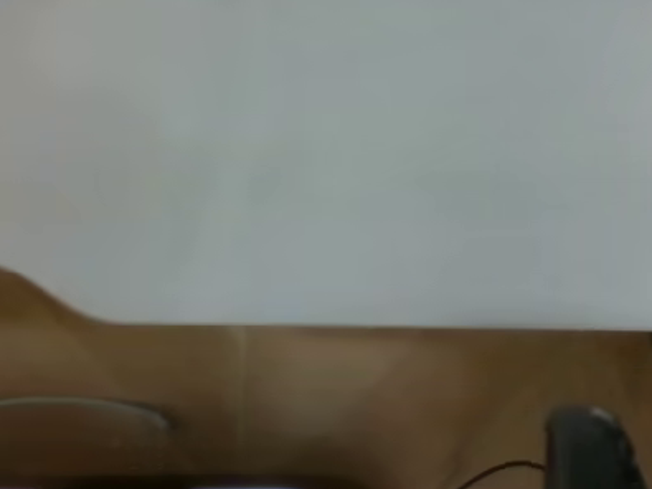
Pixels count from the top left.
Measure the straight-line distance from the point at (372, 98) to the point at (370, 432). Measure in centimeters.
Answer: 73.5 cm.
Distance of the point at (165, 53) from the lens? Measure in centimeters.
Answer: 43.5 cm.
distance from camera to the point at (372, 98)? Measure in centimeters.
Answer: 43.0 cm.
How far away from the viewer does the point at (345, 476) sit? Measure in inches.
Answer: 43.9 in.
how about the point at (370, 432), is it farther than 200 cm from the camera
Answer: No.
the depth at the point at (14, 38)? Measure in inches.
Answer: 17.3 in.
